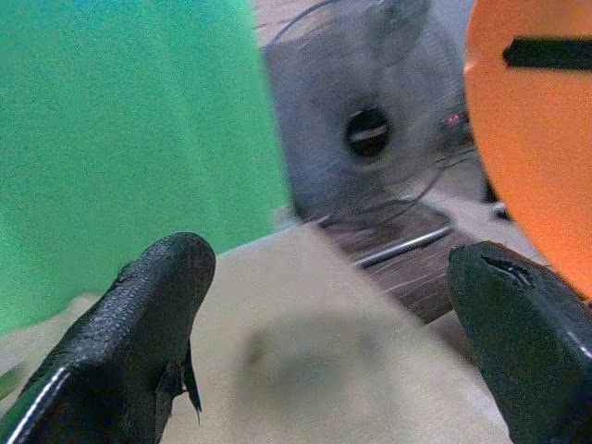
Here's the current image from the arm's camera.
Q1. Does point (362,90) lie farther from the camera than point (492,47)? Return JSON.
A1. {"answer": true}

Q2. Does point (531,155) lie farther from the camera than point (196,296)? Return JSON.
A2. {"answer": true}

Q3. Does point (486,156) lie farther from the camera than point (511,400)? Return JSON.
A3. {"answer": true}

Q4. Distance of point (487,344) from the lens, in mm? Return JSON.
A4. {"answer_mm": 82}

